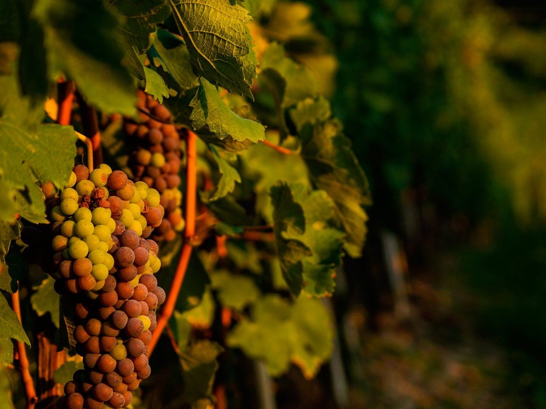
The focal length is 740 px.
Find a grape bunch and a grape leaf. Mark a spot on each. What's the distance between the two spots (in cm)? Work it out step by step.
Grape bunch: pixel (158, 163), depth: about 51.7 cm
Grape leaf: pixel (337, 175), depth: about 56.1 cm
Offset in the image plane: about 12.7 cm
Depth offset = 56.1 - 51.7 = 4.4 cm
Distance = sqrt(offset in the image plane^2 + depth offset^2) = sqrt(12.7^2 + 4.4^2) = 13.4 cm
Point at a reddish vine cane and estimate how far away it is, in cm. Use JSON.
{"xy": [186, 241], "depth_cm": 53.1}
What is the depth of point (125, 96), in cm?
33.8
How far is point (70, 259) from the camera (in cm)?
39.3
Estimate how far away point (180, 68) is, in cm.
45.5
